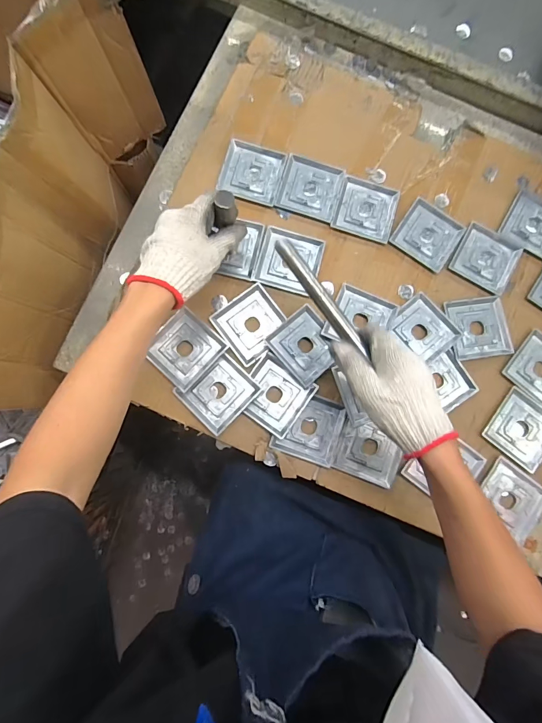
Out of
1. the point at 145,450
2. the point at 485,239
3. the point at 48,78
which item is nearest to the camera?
the point at 48,78

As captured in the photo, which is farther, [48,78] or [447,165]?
[447,165]

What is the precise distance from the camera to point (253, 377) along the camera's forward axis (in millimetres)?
510

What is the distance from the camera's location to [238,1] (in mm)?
600

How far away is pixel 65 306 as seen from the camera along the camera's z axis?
55.1cm

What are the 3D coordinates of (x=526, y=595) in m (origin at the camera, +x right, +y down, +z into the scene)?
(0.239, 0.219, 0.341)

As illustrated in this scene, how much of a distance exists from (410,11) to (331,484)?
76.7cm

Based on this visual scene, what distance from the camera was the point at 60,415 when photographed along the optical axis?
0.328 metres

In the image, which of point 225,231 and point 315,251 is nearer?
point 225,231

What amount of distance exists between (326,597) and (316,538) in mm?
87

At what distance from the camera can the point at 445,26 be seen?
1.988ft

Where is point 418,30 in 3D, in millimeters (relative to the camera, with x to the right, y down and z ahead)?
(242, -544, 598)

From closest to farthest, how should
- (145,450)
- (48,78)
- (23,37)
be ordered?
(23,37) → (48,78) → (145,450)

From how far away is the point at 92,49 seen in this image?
0.479 metres

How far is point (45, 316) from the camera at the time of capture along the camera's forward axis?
20.47 inches

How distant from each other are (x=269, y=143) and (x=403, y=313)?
330 millimetres

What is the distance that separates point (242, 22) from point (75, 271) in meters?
0.480

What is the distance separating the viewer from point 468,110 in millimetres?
608

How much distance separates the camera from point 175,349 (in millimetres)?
508

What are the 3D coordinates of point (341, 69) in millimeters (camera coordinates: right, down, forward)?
(114, -471, 589)

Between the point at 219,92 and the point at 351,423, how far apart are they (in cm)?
54.8

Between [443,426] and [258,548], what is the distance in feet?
1.014

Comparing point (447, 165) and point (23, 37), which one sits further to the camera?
point (447, 165)
